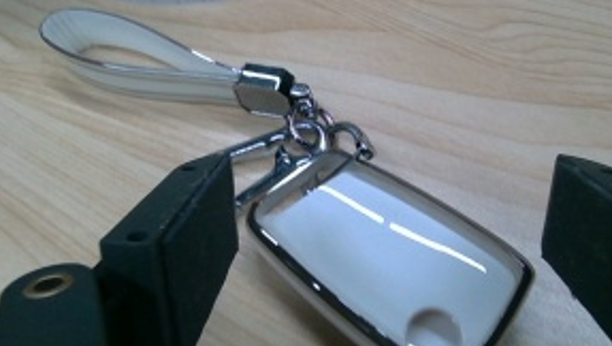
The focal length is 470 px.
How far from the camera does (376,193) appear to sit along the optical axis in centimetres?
12.3

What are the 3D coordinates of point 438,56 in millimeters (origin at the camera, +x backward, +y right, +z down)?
(-161, 47, -41)

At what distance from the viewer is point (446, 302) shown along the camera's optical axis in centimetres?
10.2

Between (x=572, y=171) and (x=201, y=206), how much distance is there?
0.07 metres

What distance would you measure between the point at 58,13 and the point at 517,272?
0.17 meters

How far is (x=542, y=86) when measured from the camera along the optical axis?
15.0 cm

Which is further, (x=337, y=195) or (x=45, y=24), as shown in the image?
(x=45, y=24)

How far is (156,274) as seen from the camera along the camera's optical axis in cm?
6.7

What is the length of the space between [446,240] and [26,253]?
11.8 cm

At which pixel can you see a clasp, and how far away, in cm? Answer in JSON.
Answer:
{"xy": [301, 131], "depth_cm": 14.3}

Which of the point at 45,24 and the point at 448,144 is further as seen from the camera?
the point at 45,24

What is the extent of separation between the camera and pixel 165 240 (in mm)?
69

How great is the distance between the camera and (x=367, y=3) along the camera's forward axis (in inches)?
7.03

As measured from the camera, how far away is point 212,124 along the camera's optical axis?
156 mm

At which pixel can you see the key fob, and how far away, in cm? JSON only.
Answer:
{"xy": [387, 270], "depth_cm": 10.9}

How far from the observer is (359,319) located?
10.3 cm

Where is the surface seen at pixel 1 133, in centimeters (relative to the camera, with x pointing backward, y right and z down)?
(-16.5, -10.1, -1.3)

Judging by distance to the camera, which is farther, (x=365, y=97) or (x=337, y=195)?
(x=365, y=97)
